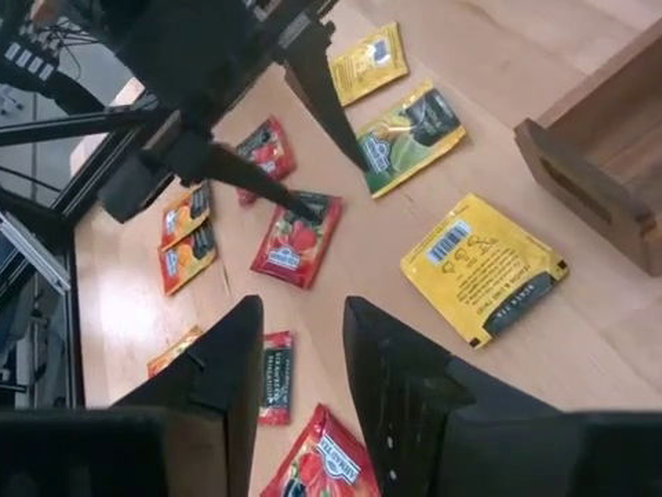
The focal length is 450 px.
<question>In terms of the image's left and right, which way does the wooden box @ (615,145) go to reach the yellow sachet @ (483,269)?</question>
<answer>left</answer>
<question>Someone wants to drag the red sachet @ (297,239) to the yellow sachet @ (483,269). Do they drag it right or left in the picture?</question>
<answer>right</answer>
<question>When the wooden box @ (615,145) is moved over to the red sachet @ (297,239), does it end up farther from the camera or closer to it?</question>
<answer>farther</answer>
